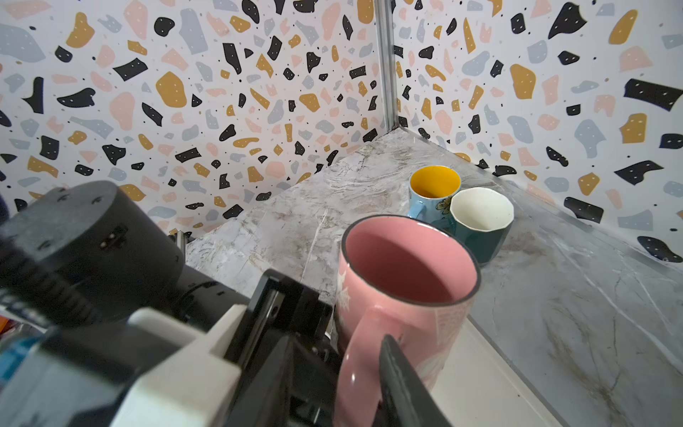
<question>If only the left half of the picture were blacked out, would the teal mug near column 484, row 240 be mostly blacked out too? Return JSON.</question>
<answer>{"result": "no"}</answer>
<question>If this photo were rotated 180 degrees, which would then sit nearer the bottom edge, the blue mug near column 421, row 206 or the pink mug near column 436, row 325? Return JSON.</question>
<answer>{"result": "the blue mug"}</answer>
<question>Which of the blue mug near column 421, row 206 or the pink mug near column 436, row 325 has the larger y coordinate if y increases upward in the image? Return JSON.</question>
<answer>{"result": "the blue mug"}</answer>
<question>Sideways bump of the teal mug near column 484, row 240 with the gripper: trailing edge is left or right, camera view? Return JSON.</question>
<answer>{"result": "left"}</answer>
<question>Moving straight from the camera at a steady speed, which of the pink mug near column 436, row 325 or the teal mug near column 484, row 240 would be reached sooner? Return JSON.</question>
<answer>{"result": "the pink mug"}</answer>
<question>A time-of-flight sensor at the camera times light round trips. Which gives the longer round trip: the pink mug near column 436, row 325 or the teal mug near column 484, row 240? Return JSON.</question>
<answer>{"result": "the teal mug"}</answer>
